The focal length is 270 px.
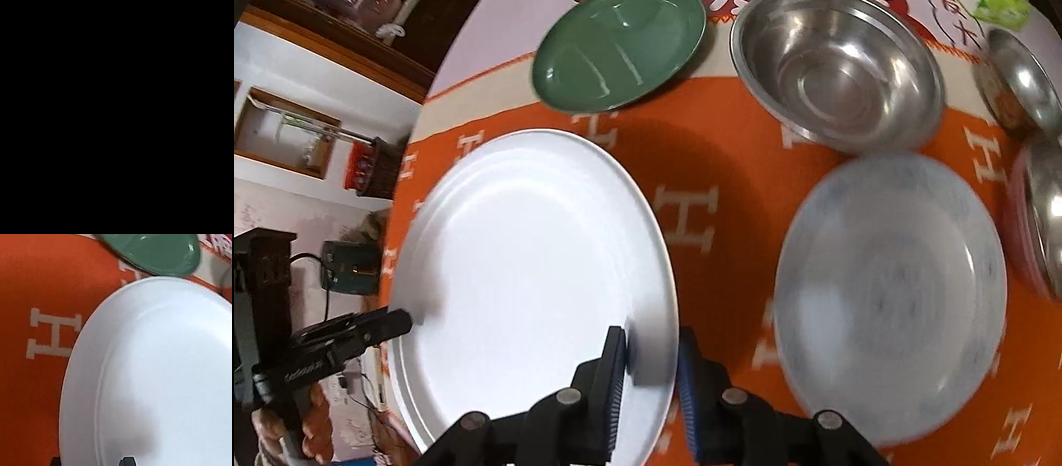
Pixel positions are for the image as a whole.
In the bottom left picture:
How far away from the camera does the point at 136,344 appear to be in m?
0.161

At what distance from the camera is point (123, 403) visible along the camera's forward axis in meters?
0.149

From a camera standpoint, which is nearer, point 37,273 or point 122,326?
point 122,326

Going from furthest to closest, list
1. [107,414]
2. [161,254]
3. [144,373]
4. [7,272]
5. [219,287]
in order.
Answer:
[219,287] > [161,254] > [7,272] > [144,373] > [107,414]

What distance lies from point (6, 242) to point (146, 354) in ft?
0.571

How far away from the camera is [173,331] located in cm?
18.3

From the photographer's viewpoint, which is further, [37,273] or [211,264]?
[211,264]

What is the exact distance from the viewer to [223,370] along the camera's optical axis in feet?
0.684

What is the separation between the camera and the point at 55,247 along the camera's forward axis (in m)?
0.253

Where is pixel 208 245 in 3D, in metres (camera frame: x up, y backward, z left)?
(0.178, -0.403, -0.153)

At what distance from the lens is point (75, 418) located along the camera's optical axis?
0.117 m

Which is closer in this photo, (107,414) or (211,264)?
(107,414)

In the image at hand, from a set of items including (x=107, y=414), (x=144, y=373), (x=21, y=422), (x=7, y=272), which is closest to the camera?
(x=107, y=414)

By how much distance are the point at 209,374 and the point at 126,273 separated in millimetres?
150

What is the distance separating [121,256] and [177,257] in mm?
91

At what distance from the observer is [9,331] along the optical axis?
0.209m

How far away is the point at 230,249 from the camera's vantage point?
44.5 cm

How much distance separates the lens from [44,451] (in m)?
0.197

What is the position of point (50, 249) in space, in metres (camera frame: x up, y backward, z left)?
(0.102, -0.249, 0.062)

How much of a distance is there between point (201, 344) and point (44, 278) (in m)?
0.148

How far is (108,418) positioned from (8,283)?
0.506 feet

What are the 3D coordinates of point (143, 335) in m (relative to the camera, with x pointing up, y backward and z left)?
(0.009, -0.165, -0.017)

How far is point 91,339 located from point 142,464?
77mm
